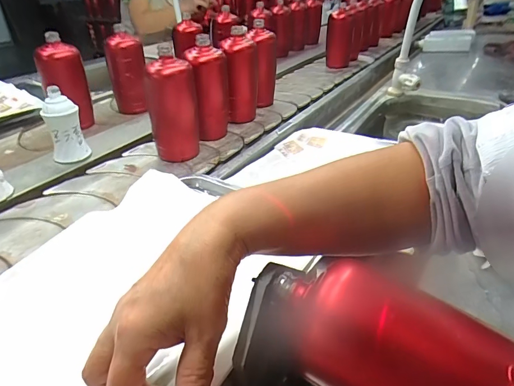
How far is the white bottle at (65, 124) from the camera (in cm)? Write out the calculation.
Edge pixels: (51, 85), (74, 163)
Actual size ≈ 14.0 cm
Apparent size = √((74 − 51)² + (163 − 85)²) = 81 px
Focal length ≈ 370 px
Distance from the camera = focal length × actual size ÷ apparent size = 370 × 14.0 ÷ 81 = 64.0 cm
